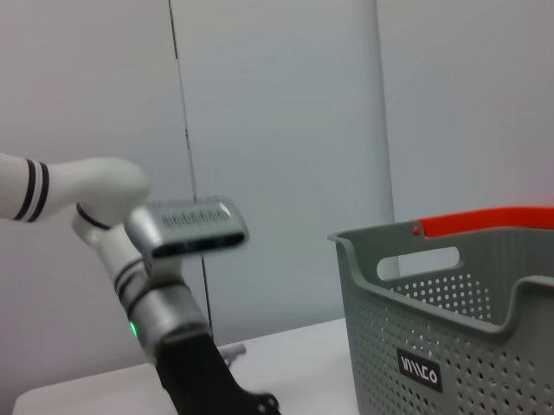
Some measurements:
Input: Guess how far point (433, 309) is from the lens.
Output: About 37.7 centimetres
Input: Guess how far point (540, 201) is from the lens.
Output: About 63.6 centimetres
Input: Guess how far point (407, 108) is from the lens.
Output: About 87.1 centimetres
